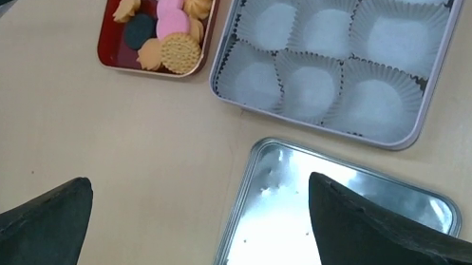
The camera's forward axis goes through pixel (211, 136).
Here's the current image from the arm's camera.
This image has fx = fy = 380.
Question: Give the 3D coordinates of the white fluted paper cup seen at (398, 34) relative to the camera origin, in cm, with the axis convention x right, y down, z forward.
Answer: (16.1, -8.8, 32.1)

